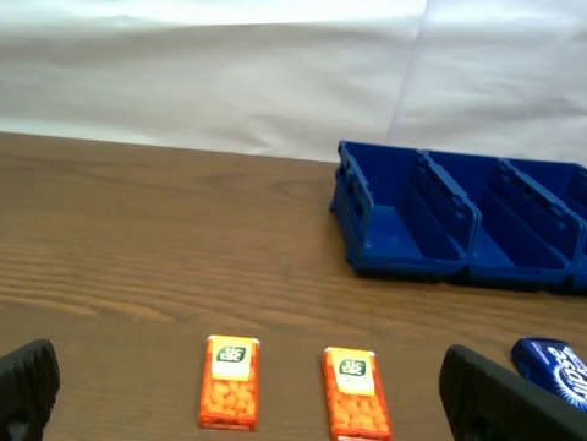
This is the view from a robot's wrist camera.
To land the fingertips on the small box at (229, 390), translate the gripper 0.015 m to the left, 0.139 m down and 0.110 m forward.
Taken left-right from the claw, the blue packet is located 0.210 m to the right.
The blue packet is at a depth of 0.278 m.
